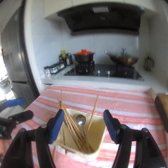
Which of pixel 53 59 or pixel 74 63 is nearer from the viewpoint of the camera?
pixel 53 59

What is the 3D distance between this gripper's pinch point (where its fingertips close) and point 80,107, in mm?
317

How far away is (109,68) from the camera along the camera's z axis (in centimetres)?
84.2

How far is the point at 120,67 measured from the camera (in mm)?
692

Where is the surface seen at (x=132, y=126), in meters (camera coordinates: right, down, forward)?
(0.218, 0.186, 0.268)

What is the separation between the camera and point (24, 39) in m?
0.498

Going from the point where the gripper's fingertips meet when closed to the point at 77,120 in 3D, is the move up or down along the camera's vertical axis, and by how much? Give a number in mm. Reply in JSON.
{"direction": "down", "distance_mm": 74}

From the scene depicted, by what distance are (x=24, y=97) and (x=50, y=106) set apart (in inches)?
38.17

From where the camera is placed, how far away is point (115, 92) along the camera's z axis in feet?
1.703

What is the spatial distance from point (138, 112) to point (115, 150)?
243 mm

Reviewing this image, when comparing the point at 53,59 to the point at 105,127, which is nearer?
the point at 105,127

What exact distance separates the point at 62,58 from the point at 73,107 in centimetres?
80.0

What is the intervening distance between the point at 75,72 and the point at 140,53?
0.880 m

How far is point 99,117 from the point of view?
22.2 cm

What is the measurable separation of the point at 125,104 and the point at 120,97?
76 mm

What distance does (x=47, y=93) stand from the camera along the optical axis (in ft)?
1.933

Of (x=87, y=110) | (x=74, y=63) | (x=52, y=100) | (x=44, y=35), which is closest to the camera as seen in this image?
(x=87, y=110)

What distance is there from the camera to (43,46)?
28.16 inches

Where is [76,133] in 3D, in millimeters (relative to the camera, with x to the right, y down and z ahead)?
(-24, 164, 228)

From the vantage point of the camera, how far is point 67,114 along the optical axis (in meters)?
0.249

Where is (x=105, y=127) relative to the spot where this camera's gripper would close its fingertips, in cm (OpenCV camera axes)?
(5.9, 7.1, 6.0)

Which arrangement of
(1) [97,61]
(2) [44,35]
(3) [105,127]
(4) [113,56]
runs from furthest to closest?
(1) [97,61], (2) [44,35], (4) [113,56], (3) [105,127]

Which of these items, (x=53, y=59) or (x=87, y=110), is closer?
(x=87, y=110)

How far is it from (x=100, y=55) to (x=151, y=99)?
2.687 feet

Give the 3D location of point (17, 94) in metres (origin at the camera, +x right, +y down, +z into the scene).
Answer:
(-1.365, 0.197, 1.181)

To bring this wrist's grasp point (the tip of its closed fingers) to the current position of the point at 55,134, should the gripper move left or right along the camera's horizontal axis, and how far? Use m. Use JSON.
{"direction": "left", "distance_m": 0.035}

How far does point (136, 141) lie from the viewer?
0.057m
